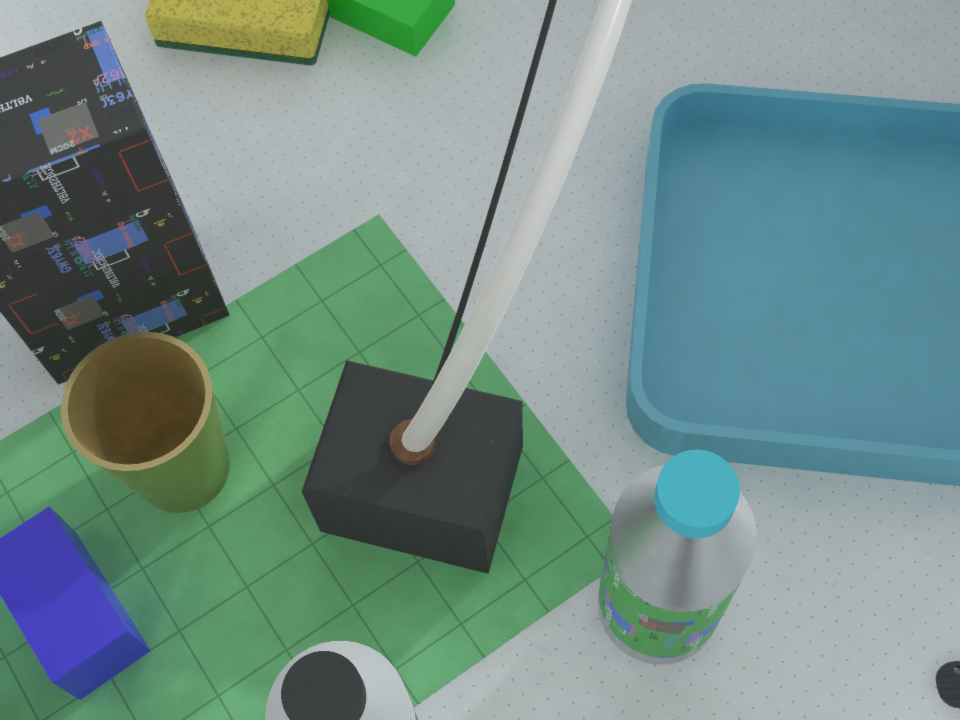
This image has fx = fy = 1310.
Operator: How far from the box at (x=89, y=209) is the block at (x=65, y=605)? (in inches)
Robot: 7.1
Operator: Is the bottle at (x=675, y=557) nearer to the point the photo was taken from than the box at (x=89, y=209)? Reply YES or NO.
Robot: YES
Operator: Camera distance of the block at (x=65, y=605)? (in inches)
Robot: 23.4
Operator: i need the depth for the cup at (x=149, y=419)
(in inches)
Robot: 25.7
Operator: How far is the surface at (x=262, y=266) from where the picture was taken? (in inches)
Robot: 28.1
